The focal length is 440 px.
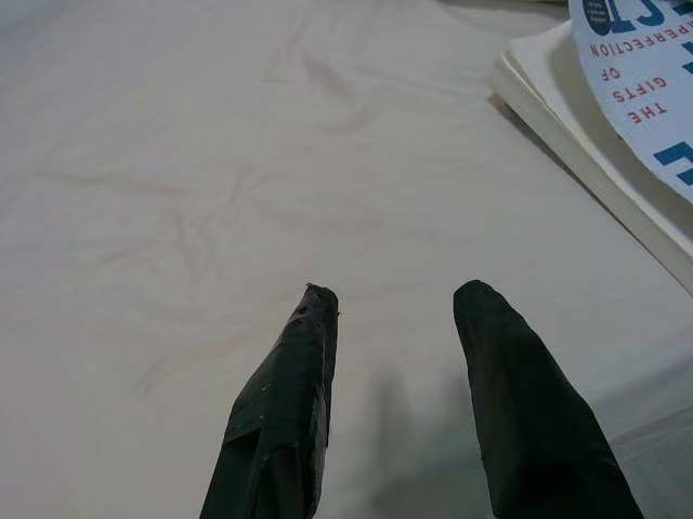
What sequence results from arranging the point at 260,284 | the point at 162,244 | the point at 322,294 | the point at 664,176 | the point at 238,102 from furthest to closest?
the point at 238,102 → the point at 162,244 → the point at 260,284 → the point at 664,176 → the point at 322,294

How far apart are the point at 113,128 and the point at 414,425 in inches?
17.08

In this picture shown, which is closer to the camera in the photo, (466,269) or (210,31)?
(466,269)

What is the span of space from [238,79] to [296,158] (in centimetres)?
14.3

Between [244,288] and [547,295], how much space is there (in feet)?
0.632

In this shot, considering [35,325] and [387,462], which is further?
[35,325]

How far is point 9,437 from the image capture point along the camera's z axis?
1.015 ft

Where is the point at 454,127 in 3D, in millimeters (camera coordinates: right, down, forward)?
(72, -93, 313)

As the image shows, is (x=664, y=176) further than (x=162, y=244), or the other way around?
(x=162, y=244)

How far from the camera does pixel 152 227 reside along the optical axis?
0.368 meters

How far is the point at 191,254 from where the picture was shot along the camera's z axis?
0.339 m

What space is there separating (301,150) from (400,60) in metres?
0.113

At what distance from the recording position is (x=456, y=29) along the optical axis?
0.361 metres

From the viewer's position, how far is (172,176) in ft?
1.287

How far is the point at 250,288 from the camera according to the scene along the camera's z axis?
1.001 ft

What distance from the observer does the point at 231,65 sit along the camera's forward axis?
17.73 inches

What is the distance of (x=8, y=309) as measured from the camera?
0.375 m

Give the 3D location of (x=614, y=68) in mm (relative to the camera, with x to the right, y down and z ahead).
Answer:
(154, -111, 258)

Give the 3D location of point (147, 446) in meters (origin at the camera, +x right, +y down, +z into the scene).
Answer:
(-0.127, 0.117, 0.273)

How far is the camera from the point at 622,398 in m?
0.214

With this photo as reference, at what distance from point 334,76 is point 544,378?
1.198 ft

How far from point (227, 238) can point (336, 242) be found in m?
0.090

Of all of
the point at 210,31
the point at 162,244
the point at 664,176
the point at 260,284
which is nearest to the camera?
the point at 664,176
